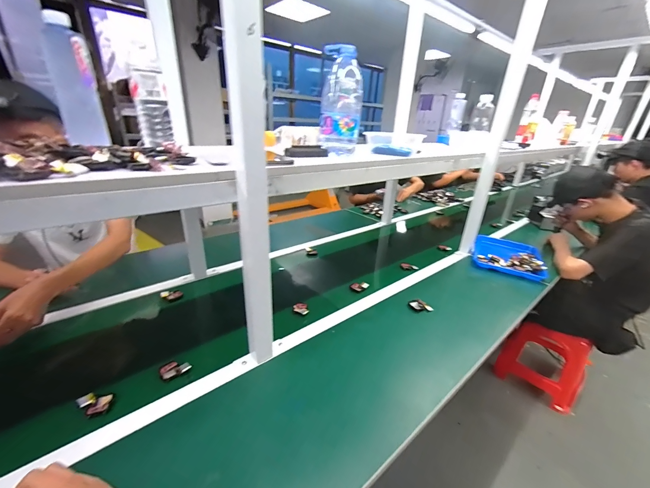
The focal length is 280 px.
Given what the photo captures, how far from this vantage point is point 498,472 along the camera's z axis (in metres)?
1.018

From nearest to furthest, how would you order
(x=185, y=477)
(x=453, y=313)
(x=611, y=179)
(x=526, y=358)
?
(x=185, y=477)
(x=453, y=313)
(x=611, y=179)
(x=526, y=358)

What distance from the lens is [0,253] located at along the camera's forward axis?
85.8 centimetres

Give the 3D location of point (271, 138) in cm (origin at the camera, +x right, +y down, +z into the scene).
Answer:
(-13.6, -26.9, 70.8)

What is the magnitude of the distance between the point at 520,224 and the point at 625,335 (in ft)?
2.058

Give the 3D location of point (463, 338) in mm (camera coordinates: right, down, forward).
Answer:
(361, 245, 721)

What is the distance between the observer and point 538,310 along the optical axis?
1.297 metres

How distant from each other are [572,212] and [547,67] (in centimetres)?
143.7

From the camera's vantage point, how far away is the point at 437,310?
2.680ft

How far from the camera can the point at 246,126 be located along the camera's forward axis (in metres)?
0.412

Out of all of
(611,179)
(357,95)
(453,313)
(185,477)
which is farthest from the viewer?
(611,179)

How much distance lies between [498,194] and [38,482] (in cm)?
251.8

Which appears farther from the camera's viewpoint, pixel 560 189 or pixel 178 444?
pixel 560 189

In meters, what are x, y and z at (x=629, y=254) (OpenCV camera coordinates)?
(1.064, 0.037, 0.969)

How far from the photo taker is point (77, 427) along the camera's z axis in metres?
0.466

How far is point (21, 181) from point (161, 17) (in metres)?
0.550

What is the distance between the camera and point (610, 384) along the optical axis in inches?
56.25

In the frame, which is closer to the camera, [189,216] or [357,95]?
[357,95]

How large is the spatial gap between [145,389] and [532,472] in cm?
134.0

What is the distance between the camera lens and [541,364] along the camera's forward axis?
1493 mm

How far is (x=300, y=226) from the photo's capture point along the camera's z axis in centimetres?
161.1

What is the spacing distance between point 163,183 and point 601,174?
142.1 centimetres

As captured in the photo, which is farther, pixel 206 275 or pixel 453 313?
pixel 206 275
